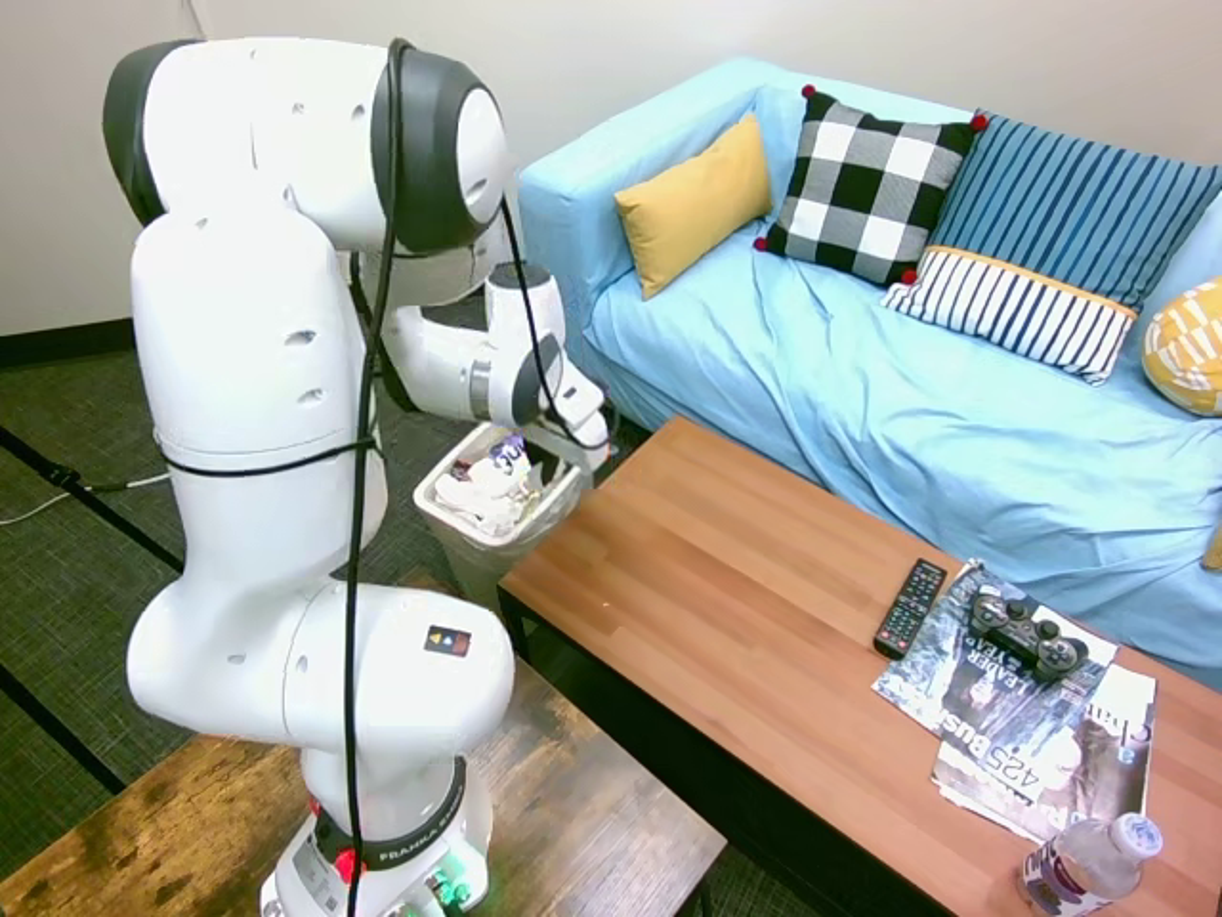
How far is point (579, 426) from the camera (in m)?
0.909
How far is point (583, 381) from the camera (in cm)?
92.0
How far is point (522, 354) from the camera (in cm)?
77.5
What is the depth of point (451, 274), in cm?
58.8
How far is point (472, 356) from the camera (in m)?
0.778
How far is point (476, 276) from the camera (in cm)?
59.1
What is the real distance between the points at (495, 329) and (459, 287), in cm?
23.9
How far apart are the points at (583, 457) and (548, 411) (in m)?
0.149
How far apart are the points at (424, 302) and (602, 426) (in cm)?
33.6
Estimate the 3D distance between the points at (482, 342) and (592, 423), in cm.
19.0
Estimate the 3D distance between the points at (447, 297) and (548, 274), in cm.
21.9
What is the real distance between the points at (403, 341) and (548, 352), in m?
0.149
